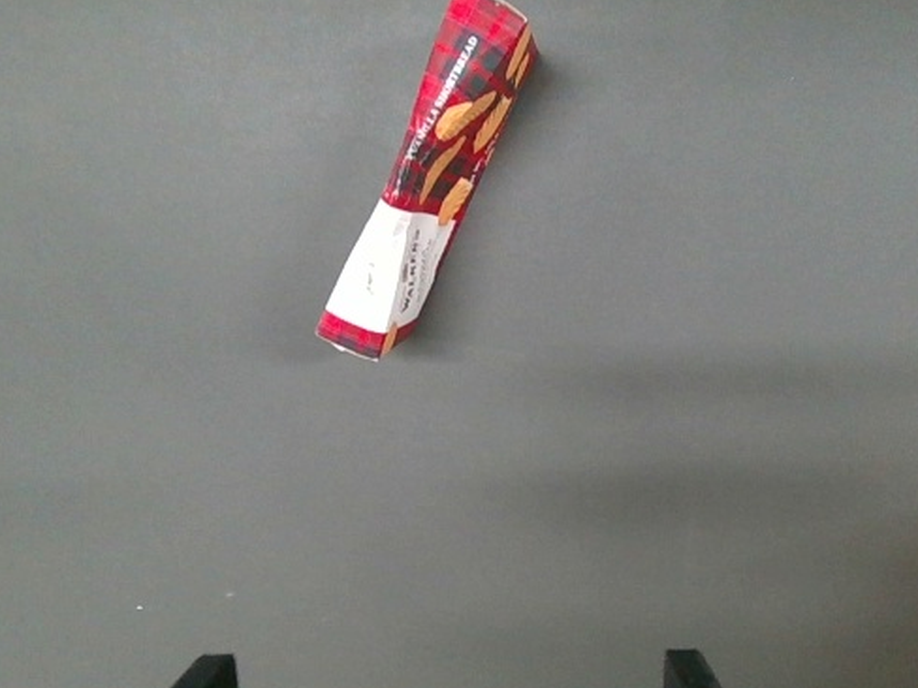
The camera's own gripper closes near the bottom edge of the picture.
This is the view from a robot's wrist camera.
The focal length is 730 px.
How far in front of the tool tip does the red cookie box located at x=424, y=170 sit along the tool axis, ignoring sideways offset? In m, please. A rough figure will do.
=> 0.27 m.
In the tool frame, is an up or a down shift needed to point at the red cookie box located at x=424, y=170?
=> Up.
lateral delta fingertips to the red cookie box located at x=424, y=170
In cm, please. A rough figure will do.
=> 3 cm to the left.
